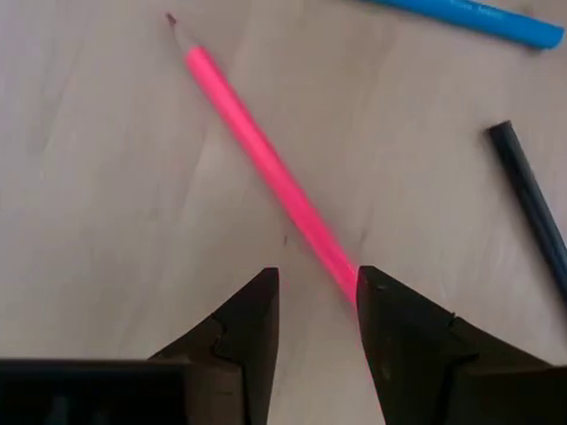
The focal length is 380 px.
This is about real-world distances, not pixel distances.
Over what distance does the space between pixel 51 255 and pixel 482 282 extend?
0.135m

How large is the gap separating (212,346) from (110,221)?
0.068 metres

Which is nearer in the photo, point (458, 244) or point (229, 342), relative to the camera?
point (229, 342)

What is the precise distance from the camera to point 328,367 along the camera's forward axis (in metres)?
0.119

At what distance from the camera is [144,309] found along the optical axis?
0.113 metres

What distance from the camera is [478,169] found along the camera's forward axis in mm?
128

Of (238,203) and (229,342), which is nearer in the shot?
(229,342)

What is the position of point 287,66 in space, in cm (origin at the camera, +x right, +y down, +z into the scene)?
(0.1, -4.6, 12.1)

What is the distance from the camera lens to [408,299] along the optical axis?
8.2cm

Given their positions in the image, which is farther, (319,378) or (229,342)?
(319,378)

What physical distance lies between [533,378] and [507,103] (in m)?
0.114

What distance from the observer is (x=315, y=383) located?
0.118 metres

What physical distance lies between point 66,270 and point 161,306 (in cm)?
2.9

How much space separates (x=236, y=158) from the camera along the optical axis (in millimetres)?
118

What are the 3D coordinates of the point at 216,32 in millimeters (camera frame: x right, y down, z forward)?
(-21, -56, 119)

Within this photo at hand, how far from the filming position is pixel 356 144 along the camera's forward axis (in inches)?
4.84

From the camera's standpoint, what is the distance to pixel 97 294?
0.111m

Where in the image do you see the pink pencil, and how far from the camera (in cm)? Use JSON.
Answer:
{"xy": [271, 165], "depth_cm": 11.8}
